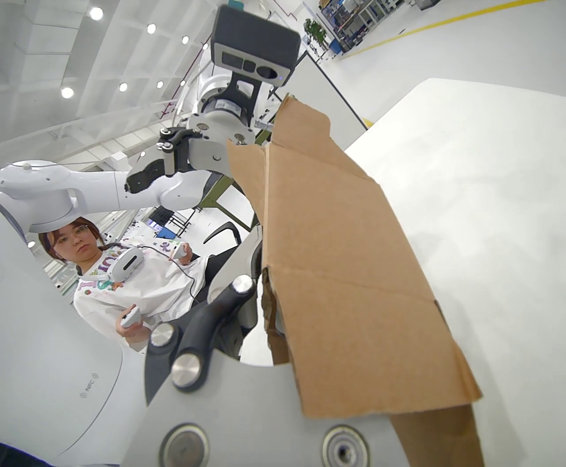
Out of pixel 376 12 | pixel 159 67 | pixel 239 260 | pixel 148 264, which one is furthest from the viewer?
pixel 159 67

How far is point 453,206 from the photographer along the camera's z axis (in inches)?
9.78

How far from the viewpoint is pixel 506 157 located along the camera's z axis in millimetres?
228

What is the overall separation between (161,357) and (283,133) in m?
0.118

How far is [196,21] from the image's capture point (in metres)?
4.879

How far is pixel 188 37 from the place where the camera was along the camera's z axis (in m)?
5.064

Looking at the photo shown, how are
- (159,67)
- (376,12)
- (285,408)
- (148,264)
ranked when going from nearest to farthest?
1. (285,408)
2. (148,264)
3. (376,12)
4. (159,67)

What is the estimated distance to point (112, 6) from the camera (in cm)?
331.1

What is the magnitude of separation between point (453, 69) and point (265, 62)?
176.4cm

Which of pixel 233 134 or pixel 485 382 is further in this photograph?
pixel 233 134

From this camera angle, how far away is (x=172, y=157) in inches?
7.62

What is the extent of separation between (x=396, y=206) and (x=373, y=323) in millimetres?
292

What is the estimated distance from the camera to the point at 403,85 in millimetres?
1609

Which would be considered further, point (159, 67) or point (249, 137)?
point (159, 67)

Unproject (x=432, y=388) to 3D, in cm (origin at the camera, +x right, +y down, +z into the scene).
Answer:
(5.0, 5.6, 6.4)

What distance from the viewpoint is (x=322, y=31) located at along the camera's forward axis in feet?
12.351

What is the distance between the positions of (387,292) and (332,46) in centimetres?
499.9

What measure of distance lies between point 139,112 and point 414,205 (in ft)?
22.609

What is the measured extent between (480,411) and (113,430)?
0.512 meters

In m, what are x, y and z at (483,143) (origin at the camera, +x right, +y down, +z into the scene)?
(0.264, -0.101, 0.261)

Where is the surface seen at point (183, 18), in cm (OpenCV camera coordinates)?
(-230.0, -468.4, 457.0)

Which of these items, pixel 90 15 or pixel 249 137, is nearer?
pixel 249 137

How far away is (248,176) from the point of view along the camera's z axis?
0.127m
